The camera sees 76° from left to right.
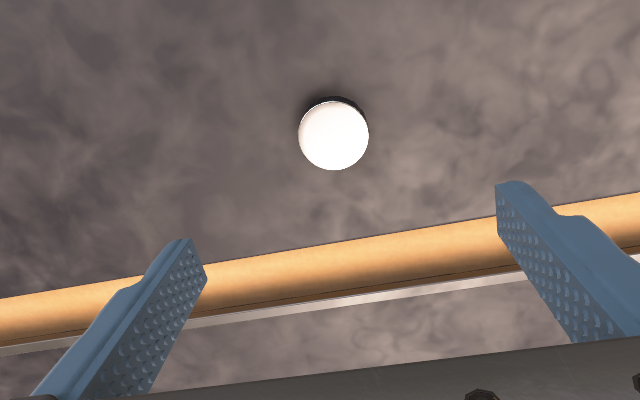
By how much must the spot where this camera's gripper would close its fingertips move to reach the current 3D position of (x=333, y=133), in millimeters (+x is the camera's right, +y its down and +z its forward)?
(2, -61, 143)

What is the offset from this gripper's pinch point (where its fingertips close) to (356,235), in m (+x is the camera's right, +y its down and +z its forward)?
(0.024, 0.017, 0.199)

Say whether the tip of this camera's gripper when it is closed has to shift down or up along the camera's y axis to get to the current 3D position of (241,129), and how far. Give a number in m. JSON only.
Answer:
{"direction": "up", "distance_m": 0.068}

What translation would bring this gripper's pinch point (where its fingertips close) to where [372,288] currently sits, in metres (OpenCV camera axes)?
(0.039, 0.065, 0.210)

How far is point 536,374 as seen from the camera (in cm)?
5.6

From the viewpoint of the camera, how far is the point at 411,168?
1.062 feet

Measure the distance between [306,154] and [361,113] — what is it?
0.05 metres

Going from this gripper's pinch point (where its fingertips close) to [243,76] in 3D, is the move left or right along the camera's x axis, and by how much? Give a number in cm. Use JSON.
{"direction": "left", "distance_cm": 6.4}

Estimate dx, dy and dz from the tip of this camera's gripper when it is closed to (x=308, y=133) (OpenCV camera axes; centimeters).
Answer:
(-1.6, -6.1, 14.4)

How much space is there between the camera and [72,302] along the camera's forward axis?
1.353ft

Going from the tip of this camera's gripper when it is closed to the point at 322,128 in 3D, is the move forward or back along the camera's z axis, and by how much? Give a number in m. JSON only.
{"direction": "forward", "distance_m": 0.142}

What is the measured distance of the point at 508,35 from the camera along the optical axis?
28.1 centimetres

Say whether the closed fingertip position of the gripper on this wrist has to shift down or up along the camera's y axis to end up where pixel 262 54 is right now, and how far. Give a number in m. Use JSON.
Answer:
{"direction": "up", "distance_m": 0.118}

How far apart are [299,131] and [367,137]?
4.9cm

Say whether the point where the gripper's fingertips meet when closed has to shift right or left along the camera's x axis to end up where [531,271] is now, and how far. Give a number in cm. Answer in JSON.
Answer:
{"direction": "right", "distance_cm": 5.4}

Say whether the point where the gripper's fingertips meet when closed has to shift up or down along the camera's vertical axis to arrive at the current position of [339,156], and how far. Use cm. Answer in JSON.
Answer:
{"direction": "up", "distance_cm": 4.5}

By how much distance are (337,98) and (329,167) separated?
0.05 metres

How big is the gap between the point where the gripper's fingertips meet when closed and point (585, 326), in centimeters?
8.2

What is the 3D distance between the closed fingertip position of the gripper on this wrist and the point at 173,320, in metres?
0.06

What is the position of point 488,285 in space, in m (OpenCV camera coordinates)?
(0.143, 0.073, 0.347)
